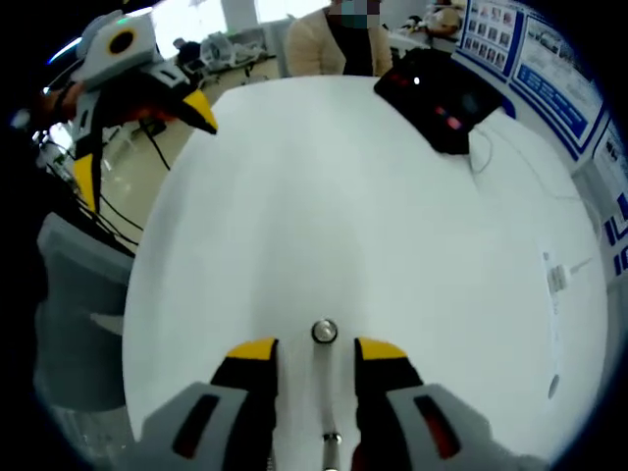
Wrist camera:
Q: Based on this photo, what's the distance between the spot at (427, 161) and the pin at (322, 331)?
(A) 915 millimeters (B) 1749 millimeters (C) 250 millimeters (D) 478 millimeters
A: (C)
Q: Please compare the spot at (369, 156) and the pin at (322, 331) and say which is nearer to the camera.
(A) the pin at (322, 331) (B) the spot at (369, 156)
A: (A)
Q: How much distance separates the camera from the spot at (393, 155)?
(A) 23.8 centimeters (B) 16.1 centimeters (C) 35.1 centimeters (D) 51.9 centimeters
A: (A)
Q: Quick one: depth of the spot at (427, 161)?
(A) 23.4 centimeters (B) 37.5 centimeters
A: (A)
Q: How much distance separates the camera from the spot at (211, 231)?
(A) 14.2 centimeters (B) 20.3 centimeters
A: (B)
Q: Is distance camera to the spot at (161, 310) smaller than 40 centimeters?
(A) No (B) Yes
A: (B)
